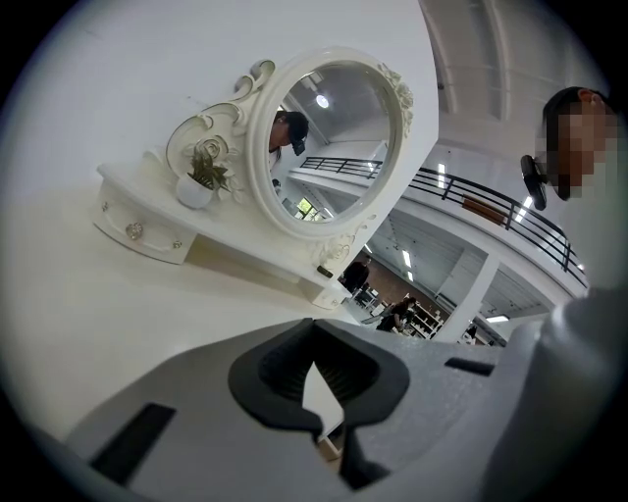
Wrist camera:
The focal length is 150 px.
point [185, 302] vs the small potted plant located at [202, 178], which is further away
the small potted plant located at [202, 178]

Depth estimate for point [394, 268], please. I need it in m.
~4.694 m

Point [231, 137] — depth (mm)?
~220 mm

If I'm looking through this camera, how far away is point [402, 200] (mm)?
~2480 mm

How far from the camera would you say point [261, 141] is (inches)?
~9.7 in

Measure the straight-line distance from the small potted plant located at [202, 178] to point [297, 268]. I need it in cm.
~27.8 cm

